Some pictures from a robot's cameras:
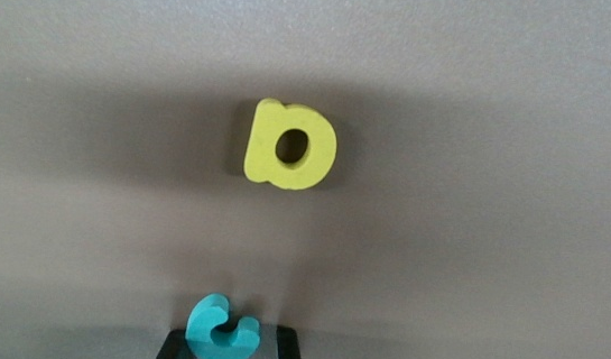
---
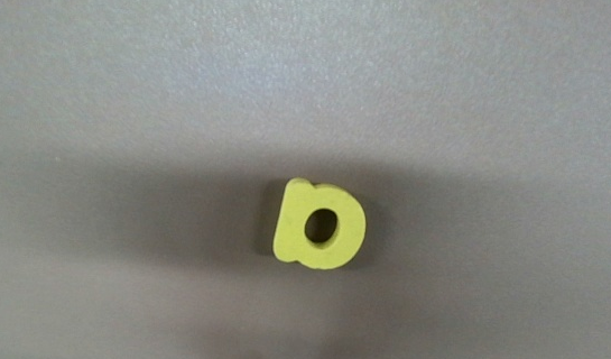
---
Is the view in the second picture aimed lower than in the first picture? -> no
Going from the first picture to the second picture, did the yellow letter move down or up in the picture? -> down
